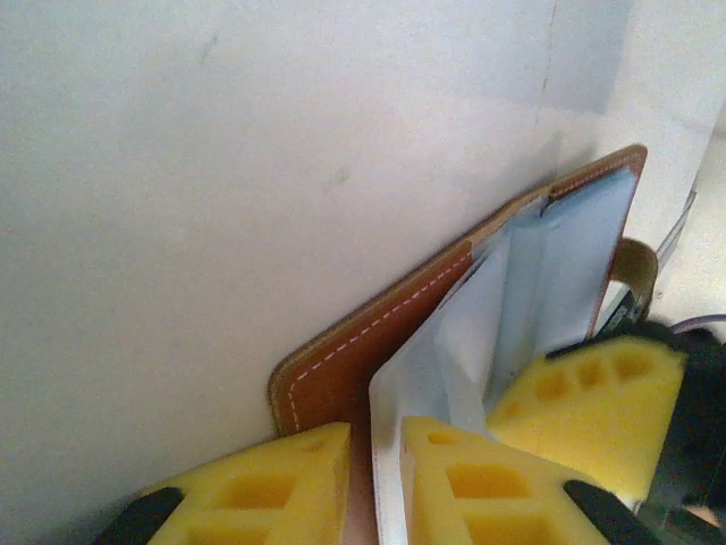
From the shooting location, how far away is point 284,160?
61 mm

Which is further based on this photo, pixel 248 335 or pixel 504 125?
pixel 504 125

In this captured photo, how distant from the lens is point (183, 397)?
0.06 metres

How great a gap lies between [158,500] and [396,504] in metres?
0.07

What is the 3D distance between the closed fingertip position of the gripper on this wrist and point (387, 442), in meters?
0.007

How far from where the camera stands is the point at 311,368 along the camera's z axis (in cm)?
7.8

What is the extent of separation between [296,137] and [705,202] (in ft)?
2.13

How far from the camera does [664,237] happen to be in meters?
0.44

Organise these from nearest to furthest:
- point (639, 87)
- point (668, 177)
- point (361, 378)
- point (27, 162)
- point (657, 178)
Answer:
point (27, 162) → point (361, 378) → point (639, 87) → point (657, 178) → point (668, 177)

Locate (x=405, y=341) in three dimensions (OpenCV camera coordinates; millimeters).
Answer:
(9, 15, 99)

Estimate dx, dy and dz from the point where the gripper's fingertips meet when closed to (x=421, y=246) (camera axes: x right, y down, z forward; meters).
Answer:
(0.011, -0.040, 0.002)

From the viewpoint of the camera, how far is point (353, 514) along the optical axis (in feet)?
0.34

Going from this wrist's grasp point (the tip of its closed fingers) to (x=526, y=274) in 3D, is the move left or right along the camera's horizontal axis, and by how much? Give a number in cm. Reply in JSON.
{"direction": "right", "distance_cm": 4.6}

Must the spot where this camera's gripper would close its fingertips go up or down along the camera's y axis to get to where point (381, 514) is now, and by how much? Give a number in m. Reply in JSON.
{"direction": "down", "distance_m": 0.025}

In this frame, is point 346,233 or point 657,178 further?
point 657,178

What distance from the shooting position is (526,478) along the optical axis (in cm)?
6.4

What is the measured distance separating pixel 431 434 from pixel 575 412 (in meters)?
0.07

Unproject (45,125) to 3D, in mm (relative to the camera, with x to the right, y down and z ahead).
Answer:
(-29, -13, 40)

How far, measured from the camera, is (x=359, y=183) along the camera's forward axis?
7.4 cm

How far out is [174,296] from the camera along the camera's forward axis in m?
0.06

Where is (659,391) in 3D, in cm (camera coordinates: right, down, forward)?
(8.5, 3.4, 12.6)

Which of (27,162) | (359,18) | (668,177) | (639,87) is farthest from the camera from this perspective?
(668,177)

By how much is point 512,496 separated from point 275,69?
0.07 meters

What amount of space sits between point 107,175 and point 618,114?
18.9cm

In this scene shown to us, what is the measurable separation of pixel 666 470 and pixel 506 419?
0.05m

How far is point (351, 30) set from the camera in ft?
0.20

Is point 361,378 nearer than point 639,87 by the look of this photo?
Yes
